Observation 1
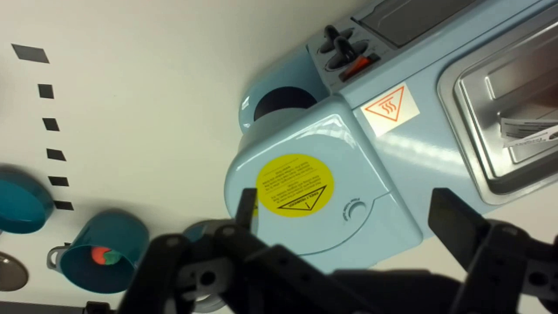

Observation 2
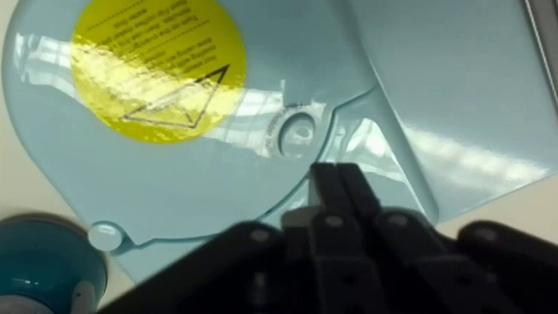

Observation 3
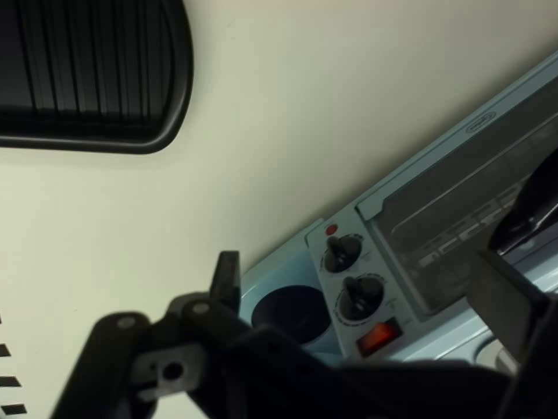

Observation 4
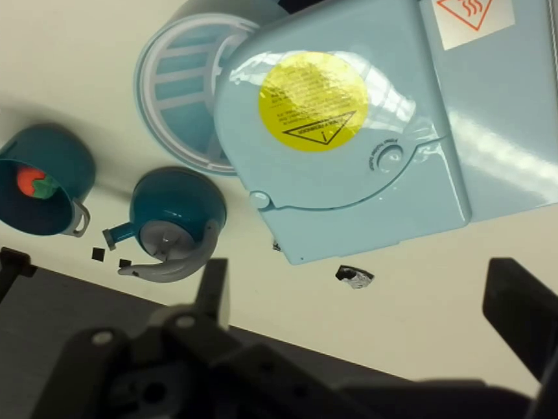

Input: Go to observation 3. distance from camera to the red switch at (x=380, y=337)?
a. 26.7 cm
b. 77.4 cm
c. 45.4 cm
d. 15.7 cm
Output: a
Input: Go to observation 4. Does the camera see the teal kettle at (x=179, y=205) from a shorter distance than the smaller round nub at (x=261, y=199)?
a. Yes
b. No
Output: b
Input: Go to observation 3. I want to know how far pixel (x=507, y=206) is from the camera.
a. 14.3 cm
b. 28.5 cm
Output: b
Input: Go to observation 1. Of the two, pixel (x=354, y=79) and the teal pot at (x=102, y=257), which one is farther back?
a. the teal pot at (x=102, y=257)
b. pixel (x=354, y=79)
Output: a
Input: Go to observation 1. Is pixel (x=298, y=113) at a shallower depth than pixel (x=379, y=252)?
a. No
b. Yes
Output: b
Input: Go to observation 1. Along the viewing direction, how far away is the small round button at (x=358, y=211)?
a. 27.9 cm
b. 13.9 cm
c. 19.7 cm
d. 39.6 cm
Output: a
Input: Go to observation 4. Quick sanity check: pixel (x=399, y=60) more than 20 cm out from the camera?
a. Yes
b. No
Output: a
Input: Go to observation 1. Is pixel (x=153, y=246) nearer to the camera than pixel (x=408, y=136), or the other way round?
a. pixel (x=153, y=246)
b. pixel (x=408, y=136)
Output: a
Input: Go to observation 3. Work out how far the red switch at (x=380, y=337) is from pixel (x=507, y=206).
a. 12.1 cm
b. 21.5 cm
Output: a
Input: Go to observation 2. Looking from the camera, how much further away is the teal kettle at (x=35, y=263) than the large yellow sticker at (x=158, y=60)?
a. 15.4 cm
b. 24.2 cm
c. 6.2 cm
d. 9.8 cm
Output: b
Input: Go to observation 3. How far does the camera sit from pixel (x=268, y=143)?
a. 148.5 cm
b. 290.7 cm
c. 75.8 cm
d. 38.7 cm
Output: d
